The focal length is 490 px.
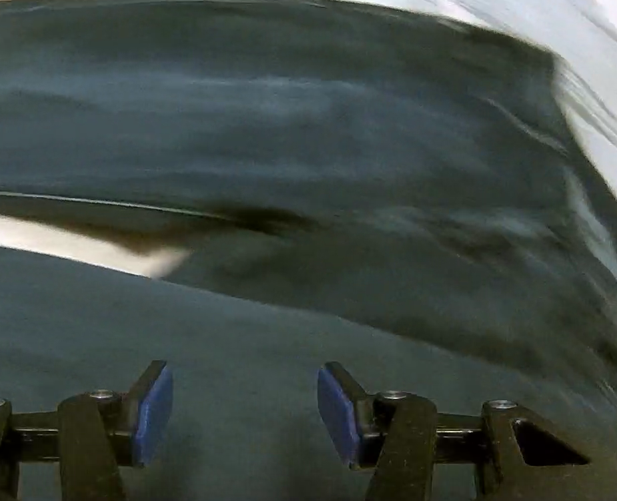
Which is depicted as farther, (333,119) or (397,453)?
(333,119)

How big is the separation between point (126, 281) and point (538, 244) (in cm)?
26.9

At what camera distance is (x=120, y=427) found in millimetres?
86

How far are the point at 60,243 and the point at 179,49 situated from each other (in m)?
0.184

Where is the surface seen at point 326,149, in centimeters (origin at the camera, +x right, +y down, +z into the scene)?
(1.3, -6.6, 32.2)

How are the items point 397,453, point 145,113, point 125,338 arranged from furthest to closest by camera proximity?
point 145,113, point 125,338, point 397,453

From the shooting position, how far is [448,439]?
92 millimetres

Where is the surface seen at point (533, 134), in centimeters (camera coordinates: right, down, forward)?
(19.4, -9.8, 38.7)

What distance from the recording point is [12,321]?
22.5cm

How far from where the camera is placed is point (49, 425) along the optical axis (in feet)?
0.266

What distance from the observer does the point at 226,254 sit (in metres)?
0.258

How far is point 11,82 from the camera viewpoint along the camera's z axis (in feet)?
1.035

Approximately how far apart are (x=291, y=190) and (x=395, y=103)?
13.6 centimetres

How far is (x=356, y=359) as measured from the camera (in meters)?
0.242

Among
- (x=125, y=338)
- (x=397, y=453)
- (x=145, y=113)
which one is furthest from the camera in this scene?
(x=145, y=113)

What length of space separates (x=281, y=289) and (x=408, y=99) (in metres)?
0.201

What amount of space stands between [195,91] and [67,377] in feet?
0.714

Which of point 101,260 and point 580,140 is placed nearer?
point 101,260

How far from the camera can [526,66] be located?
44.4 centimetres

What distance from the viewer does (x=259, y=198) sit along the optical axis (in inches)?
10.84

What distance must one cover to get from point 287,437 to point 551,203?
269mm

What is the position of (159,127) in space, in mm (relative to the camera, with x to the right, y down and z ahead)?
(-97, -83, 314)

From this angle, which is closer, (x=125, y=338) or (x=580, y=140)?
(x=125, y=338)
